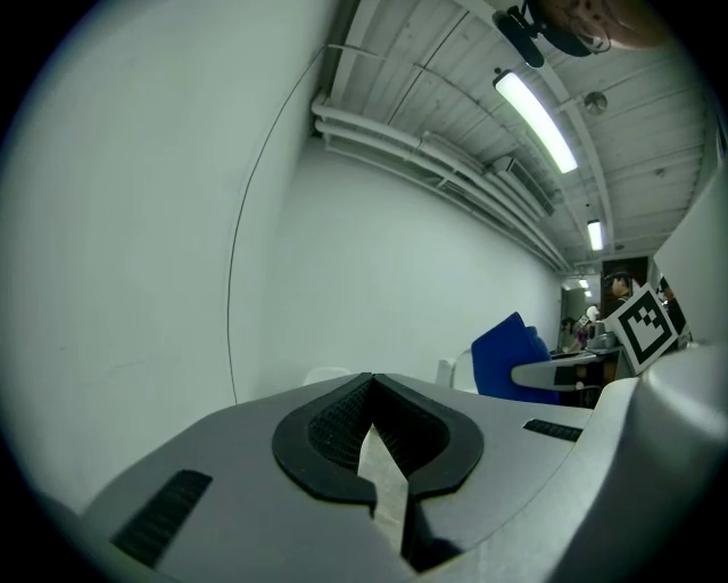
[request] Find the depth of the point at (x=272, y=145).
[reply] About 26 inches.
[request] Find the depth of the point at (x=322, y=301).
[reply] About 55 inches.
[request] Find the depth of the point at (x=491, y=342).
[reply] About 8 inches.
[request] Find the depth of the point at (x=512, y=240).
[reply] About 94 inches.
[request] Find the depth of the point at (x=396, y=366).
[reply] About 63 inches.
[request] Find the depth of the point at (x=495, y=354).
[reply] About 7 inches.
